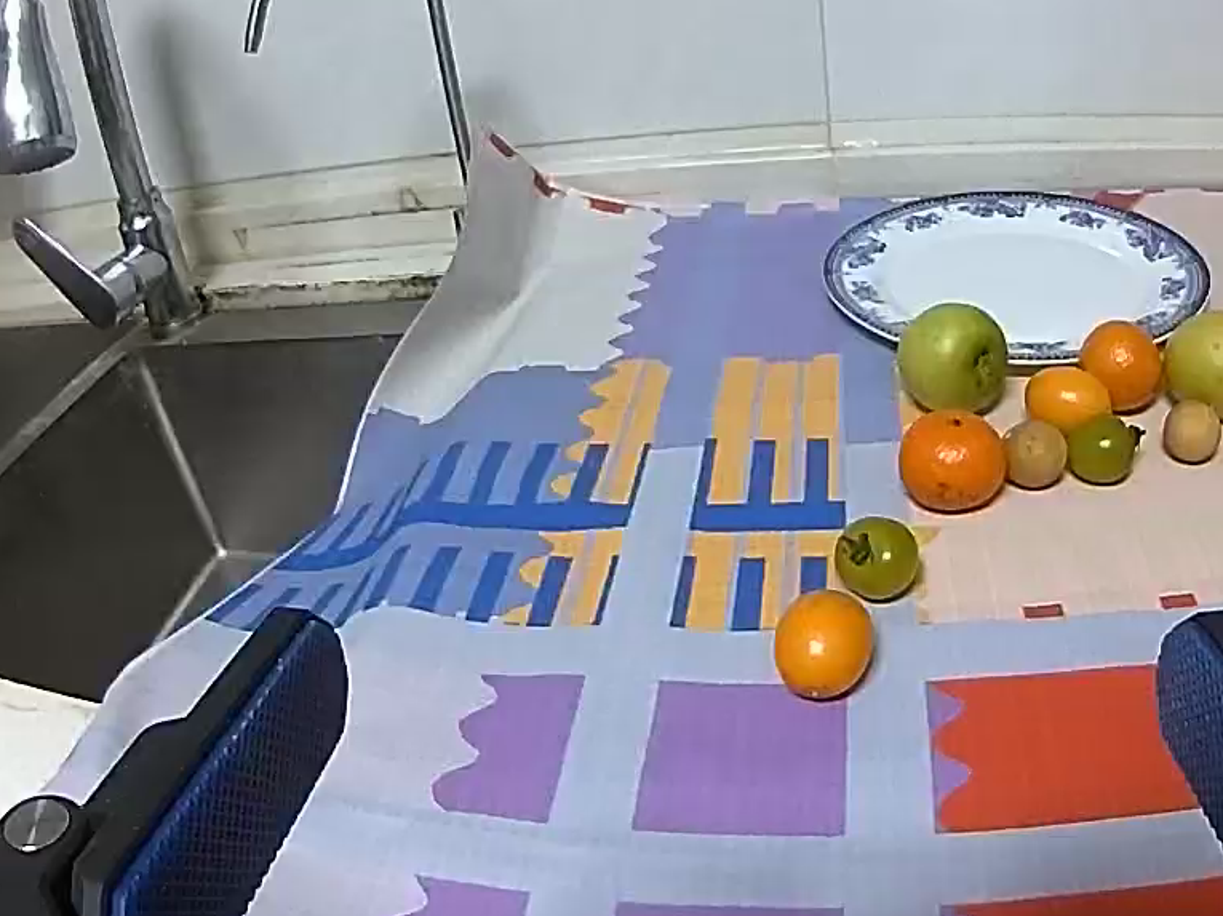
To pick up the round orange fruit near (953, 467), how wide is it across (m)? About 0.042 m.
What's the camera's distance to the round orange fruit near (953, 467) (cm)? About 36.7 cm.
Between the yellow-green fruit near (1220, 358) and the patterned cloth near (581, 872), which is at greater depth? The yellow-green fruit.
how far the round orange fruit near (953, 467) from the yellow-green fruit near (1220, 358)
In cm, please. About 13.5 cm.
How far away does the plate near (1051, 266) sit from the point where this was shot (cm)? About 55.9 cm.
